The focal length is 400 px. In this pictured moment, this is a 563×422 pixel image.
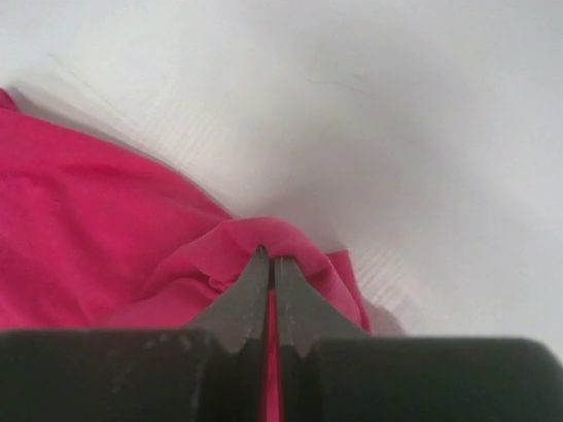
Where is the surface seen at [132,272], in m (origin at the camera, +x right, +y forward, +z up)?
(-0.101, 0.267, -0.041)

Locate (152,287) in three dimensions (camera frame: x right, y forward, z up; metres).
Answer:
(-0.084, 0.260, -0.050)

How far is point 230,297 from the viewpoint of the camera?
0.328 ft

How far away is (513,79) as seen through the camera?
25.3 centimetres

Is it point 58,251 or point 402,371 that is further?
point 58,251

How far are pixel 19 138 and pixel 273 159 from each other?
0.17 meters

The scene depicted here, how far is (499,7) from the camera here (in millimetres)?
252

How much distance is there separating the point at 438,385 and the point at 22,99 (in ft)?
1.09

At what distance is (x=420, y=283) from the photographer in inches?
10.35

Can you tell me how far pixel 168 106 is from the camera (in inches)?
10.71

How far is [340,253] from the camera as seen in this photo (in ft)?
0.85

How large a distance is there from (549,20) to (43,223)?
13.82 inches

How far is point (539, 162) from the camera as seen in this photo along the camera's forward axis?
0.830ft

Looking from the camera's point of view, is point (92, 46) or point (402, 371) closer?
point (402, 371)

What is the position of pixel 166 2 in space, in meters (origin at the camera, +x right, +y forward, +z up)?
(-0.077, 0.269, 0.140)

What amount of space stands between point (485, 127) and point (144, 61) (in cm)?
22.8

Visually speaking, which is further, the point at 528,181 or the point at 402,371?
the point at 528,181

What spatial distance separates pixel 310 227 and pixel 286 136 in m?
0.06

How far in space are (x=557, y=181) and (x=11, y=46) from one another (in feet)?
1.24

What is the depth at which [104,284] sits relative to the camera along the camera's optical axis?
267 mm

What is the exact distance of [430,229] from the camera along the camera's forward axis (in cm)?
26.1
